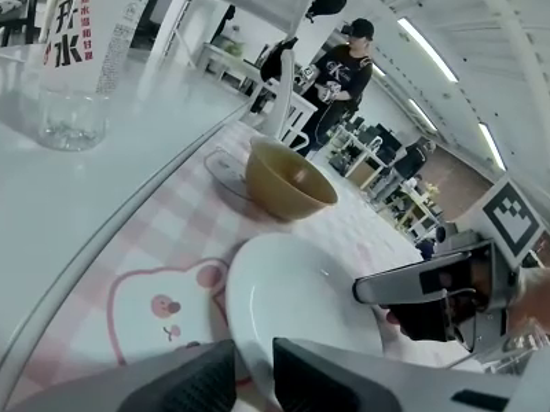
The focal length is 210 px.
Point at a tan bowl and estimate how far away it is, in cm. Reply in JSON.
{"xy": [283, 183], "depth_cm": 17.4}
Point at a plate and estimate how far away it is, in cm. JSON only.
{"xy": [288, 287], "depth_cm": 16.0}
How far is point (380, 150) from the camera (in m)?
4.00
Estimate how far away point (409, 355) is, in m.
0.19
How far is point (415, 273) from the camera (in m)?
0.14
